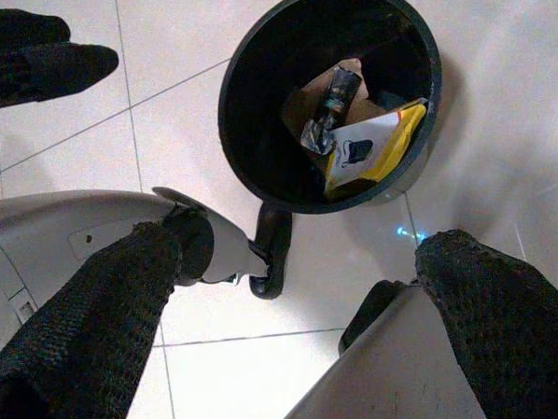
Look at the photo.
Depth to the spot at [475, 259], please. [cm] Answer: 8.3
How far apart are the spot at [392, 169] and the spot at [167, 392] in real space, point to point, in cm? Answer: 67.1
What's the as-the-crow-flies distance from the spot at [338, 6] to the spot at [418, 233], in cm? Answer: 34.6
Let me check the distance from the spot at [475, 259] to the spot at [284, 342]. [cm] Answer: 62.6
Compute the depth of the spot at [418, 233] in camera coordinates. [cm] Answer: 58.2
